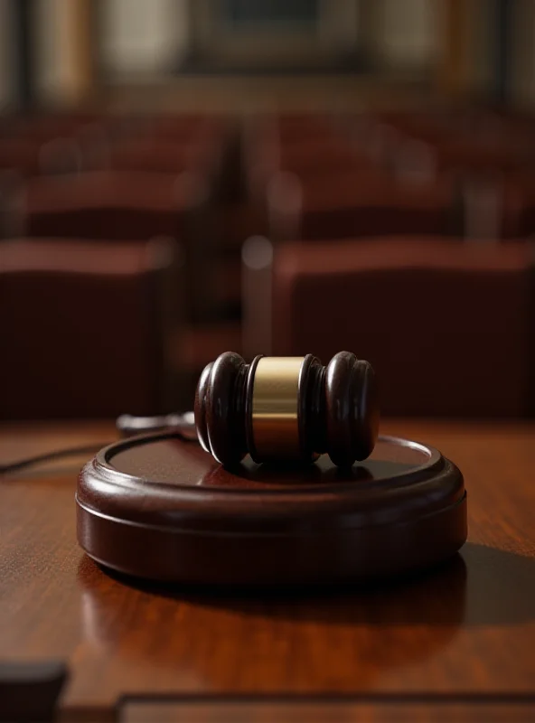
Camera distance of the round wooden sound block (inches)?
About 23.9 inches.
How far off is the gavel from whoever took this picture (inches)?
About 25.4 inches.
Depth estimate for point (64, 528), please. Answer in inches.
About 28.2 inches.
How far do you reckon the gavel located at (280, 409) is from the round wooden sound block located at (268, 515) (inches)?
About 2.0 inches.
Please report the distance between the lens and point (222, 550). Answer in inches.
About 24.0 inches.
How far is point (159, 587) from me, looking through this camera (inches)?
About 24.9 inches.
